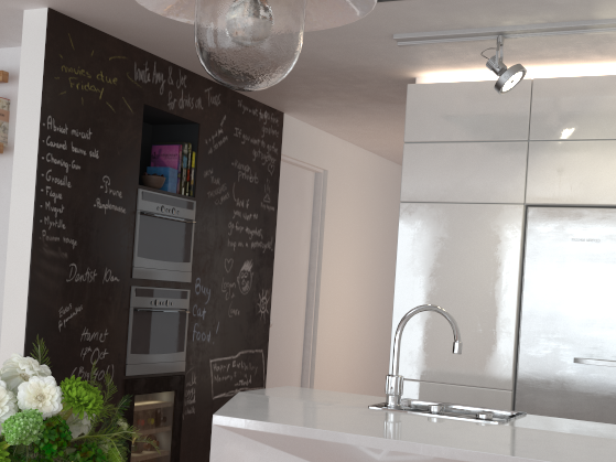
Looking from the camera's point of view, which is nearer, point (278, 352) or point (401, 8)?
point (401, 8)

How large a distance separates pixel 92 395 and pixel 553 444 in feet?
6.53

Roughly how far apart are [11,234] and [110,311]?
0.72m

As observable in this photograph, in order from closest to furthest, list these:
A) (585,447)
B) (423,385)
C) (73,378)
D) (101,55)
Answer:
(73,378) < (585,447) < (101,55) < (423,385)

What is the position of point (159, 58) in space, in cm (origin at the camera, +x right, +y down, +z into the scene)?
(-78, -90, 514)

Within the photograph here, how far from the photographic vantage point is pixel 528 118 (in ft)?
16.2

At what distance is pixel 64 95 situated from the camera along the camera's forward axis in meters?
4.42

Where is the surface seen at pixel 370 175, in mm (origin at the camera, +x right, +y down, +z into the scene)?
(506, -447, 8105)

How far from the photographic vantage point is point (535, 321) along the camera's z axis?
486 cm

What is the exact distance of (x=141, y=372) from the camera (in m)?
5.05

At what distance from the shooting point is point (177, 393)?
17.7 feet

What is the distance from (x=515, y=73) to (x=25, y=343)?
7.89 ft

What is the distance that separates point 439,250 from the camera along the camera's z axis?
506cm

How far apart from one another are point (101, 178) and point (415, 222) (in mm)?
1626

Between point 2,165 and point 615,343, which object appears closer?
point 615,343

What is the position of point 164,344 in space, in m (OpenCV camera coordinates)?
(-0.78, 0.62, 5.26)

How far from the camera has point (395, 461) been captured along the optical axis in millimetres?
3105

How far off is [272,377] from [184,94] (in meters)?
2.27

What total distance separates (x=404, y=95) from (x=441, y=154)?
0.82 meters

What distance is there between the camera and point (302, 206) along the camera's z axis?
711 centimetres

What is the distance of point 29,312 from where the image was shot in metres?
4.23

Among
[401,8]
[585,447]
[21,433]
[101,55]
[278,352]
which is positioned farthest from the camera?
[278,352]

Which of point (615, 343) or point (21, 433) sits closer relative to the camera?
point (21, 433)
